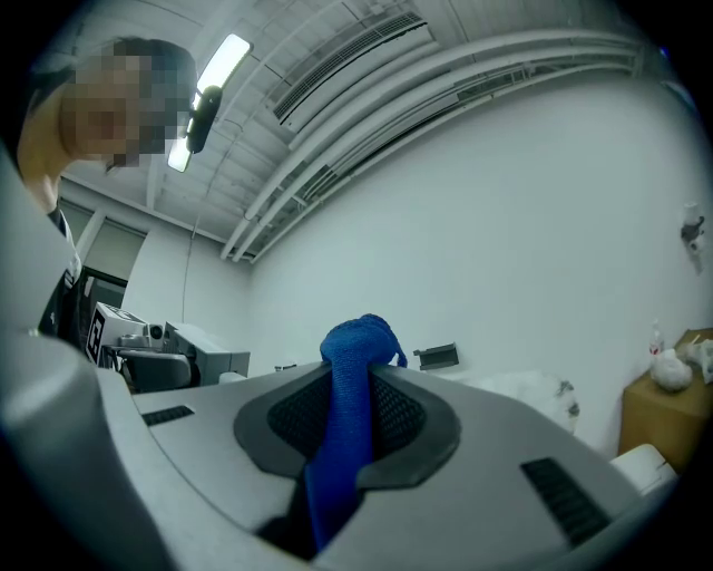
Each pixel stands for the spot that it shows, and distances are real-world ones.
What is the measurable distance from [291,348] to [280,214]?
1.65 m

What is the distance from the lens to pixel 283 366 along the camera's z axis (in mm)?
1340

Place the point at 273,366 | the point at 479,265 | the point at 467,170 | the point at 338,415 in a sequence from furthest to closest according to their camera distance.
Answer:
the point at 273,366, the point at 467,170, the point at 479,265, the point at 338,415

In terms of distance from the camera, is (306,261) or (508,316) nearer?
(508,316)

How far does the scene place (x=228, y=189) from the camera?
1539 millimetres

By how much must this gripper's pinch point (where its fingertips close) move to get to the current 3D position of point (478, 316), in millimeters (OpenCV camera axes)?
(548, 101, 518)

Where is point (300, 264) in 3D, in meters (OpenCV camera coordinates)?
(-0.511, -0.151, 1.555)

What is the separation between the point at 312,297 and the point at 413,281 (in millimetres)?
809

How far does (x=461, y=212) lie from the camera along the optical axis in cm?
77.1

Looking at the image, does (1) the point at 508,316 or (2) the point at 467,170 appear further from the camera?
(2) the point at 467,170

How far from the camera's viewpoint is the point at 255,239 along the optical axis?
2.28m

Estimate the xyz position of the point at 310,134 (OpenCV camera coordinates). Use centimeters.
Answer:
(-33.4, -112.2, 102.8)

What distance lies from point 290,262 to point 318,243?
1.411 ft

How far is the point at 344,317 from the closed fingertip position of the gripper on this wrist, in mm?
984

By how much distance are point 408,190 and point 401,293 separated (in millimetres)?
700

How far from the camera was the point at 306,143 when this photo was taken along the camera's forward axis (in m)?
1.04

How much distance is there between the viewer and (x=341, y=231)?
1.31m

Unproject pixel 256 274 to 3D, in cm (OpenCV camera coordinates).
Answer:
(-139.1, -8.3, 221.7)

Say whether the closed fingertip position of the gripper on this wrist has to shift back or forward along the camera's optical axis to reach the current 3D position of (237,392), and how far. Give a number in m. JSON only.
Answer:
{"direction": "back", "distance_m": 0.049}

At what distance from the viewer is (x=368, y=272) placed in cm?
105.1

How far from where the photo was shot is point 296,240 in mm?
1727

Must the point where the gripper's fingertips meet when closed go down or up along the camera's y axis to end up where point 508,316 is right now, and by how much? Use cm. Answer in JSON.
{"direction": "down", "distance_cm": 9.4}

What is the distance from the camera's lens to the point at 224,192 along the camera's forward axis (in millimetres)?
1555

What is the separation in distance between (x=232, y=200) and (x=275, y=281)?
1.17m

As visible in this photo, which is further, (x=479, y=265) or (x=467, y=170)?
(x=467, y=170)

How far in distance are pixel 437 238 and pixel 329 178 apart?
118.5cm

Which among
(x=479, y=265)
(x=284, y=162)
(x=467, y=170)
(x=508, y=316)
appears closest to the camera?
(x=508, y=316)
